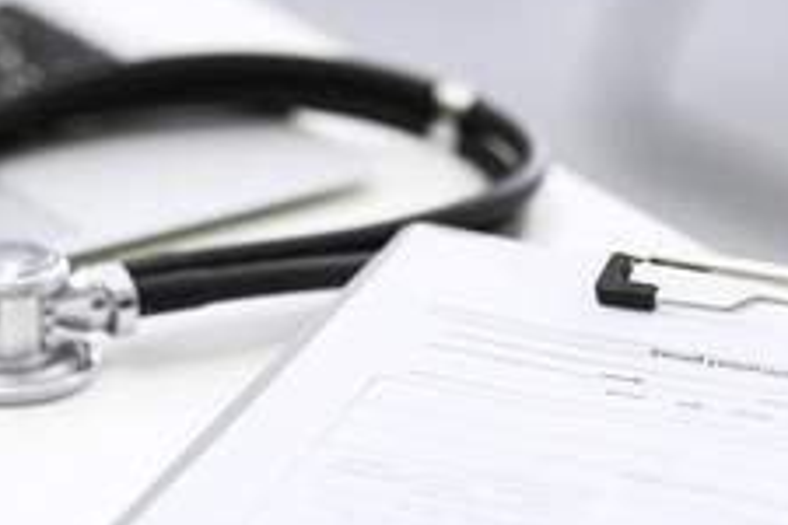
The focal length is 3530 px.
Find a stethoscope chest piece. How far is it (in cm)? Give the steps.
Pixel: (8, 330)
Edge pixels: (5, 243), (12, 404)
Size in pixels = √((12 − 5)² + (404 − 243)²) = 161 px
Physical size ≈ 4.6 cm
Distance = focal length × physical size / size in pixels = 3530 × 4.6 / 161 = 100.9 cm
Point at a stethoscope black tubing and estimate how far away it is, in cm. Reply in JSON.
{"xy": [155, 274], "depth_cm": 104.2}
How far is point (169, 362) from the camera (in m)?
1.04
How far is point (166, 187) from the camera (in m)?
1.15
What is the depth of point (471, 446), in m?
0.93
